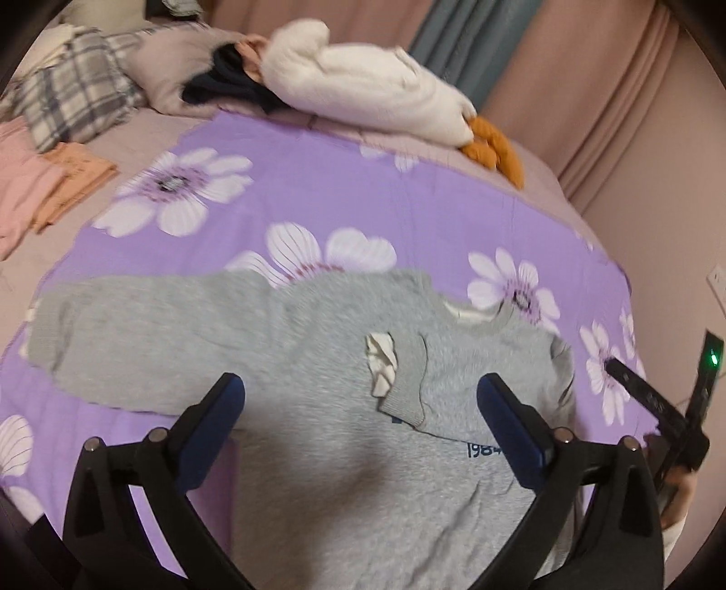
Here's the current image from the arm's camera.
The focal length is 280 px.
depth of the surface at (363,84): 0.412 m
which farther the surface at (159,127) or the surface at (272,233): the surface at (159,127)
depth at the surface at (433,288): 0.347 m
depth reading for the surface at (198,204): 0.312 m
